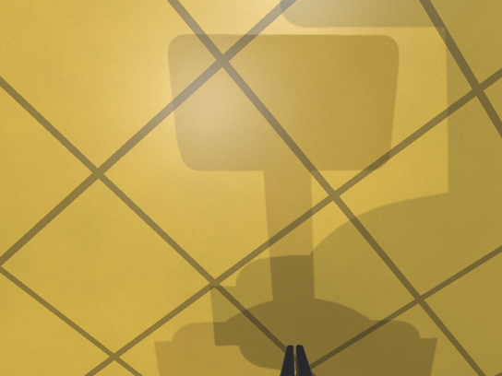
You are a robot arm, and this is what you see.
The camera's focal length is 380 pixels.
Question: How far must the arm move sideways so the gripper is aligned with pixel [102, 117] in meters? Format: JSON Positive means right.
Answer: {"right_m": -0.055}

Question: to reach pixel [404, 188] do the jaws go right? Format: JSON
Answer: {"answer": true}

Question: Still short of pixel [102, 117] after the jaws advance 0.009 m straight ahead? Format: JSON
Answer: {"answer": true}

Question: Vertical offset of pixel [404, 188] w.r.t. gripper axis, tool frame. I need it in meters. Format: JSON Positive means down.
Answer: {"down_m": -0.048}

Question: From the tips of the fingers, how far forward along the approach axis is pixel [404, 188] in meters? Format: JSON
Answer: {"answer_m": 0.020}

